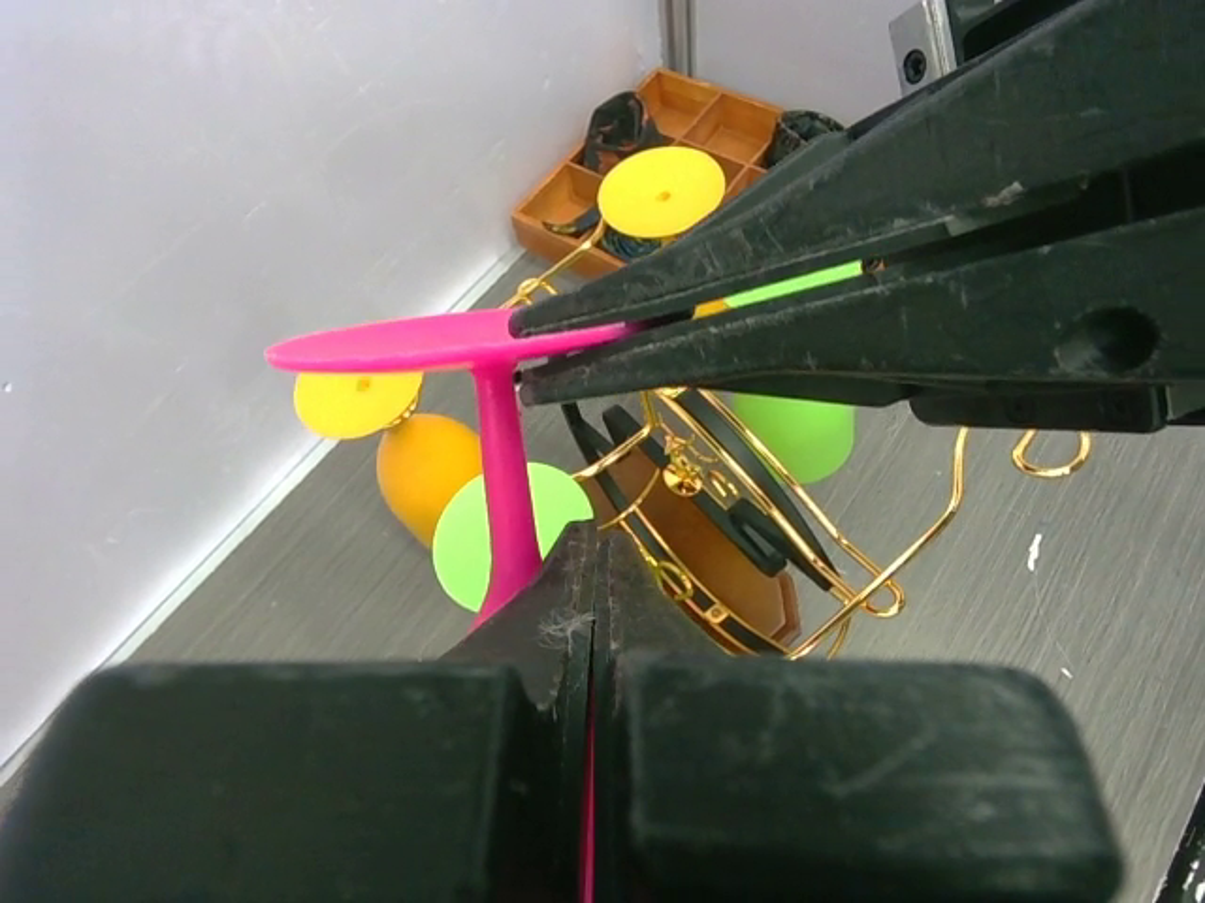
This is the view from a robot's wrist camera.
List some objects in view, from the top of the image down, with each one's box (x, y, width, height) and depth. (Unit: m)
- wooden compartment box: [512, 70, 269, 207]; 0.805 m
- gold wire rack: [503, 222, 589, 436]; 0.378 m

